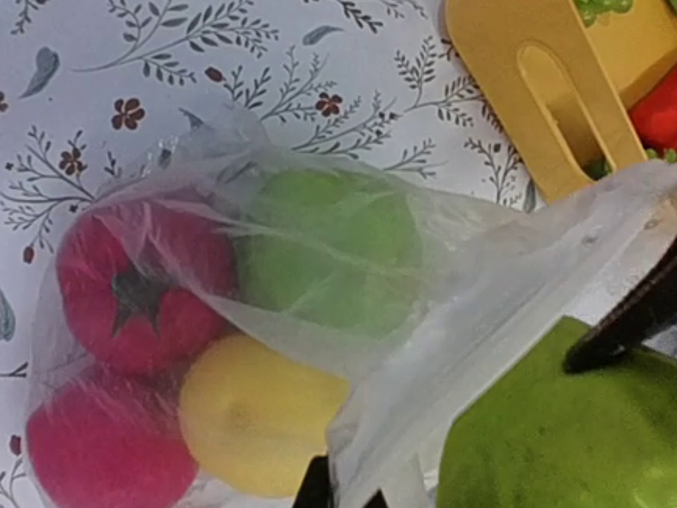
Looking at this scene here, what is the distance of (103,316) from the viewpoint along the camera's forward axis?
8.13 inches

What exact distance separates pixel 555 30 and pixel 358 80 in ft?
0.371

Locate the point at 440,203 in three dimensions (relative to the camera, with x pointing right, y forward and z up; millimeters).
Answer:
(52, 271, 26)

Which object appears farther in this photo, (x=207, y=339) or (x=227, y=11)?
(x=227, y=11)

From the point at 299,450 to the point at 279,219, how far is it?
10.0cm

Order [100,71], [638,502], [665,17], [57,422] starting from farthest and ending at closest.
[665,17], [100,71], [57,422], [638,502]

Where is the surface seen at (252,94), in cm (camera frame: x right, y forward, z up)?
(-4.4, 26.0, 8.1)

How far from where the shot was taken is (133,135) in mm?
241

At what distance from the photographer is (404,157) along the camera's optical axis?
292 millimetres

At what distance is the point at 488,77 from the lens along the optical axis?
0.904 ft

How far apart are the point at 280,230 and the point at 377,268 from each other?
0.149 feet

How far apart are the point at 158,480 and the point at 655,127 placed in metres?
0.360

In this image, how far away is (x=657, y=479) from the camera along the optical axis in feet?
0.241

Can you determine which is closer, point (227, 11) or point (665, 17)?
point (227, 11)

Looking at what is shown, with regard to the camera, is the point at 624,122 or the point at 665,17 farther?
the point at 665,17

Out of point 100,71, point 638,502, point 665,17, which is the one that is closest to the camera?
point 638,502

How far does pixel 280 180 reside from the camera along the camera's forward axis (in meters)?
0.252

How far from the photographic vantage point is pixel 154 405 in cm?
20.5

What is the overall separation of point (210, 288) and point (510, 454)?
0.156m

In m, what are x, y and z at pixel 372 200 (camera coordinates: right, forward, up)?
(0.016, 0.252, 0.025)

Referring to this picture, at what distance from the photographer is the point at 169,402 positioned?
20.6cm

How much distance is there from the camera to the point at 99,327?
20.6 cm

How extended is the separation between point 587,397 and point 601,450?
0.012 m
